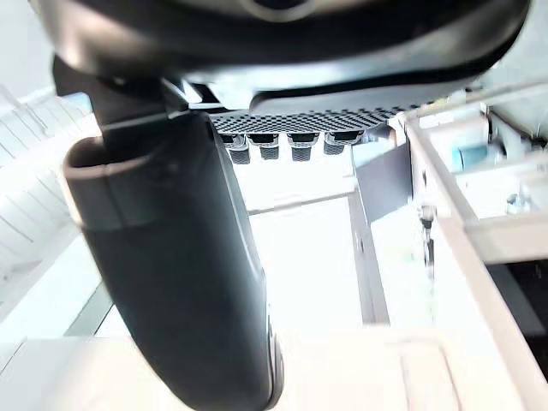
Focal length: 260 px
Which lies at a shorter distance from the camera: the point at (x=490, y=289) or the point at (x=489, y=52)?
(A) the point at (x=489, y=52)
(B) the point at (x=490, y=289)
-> (A)
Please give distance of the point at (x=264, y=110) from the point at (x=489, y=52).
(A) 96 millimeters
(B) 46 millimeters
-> (B)
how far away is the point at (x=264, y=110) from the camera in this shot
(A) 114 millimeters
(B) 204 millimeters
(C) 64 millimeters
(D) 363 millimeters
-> (C)
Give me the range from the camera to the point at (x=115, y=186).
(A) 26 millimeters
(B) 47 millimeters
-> (B)
